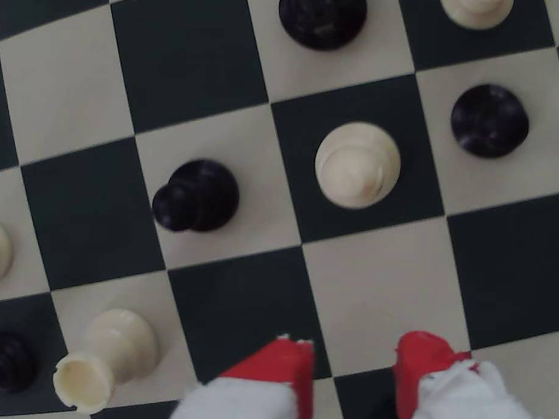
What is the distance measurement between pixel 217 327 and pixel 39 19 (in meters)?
0.10

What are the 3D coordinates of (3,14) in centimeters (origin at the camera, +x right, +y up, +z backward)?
(-8.0, 5.6, -19.4)

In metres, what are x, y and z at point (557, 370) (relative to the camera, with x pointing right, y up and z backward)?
(0.074, -0.043, -0.185)

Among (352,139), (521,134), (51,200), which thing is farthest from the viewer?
(51,200)

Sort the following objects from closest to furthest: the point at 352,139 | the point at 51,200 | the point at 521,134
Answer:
the point at 521,134
the point at 352,139
the point at 51,200

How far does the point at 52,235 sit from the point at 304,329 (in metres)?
0.07

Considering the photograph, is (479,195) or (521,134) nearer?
(521,134)

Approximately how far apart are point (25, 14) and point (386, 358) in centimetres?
13.7

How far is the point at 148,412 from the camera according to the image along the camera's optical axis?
0.20m

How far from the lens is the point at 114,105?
19.3 cm

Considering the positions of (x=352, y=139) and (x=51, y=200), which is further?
(x=51, y=200)

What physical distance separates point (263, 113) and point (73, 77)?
0.177 ft

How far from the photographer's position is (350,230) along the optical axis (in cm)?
18.8

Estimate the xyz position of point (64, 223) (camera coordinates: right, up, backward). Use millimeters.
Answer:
(-60, -4, -199)

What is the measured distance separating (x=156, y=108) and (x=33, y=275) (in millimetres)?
61

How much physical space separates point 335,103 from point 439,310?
2.32 inches

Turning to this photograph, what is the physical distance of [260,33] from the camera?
184 millimetres

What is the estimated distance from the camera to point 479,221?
18.3 centimetres

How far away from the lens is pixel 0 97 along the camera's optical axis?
0.647ft

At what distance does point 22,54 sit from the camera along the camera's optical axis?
195 millimetres

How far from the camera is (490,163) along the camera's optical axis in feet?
0.59

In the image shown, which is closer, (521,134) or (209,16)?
(521,134)

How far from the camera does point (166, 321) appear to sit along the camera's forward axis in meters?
0.20
